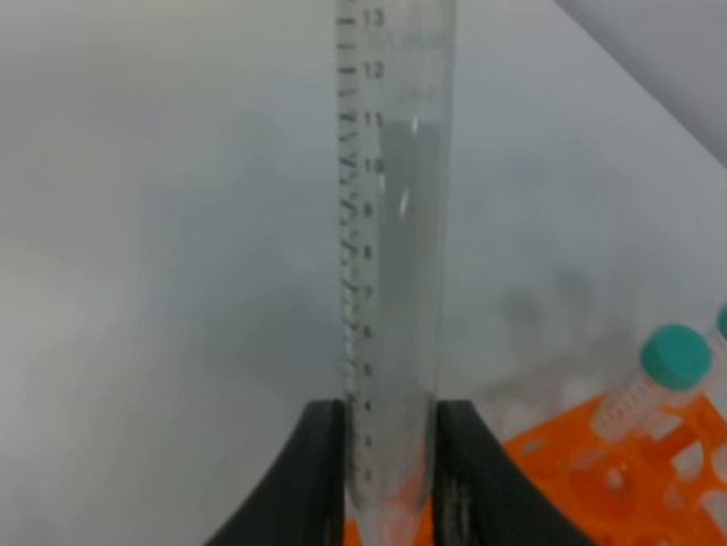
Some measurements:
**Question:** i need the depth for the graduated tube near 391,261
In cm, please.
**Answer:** 11.5 cm

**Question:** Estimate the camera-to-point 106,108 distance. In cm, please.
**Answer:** 39.8 cm

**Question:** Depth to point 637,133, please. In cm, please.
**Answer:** 46.7 cm

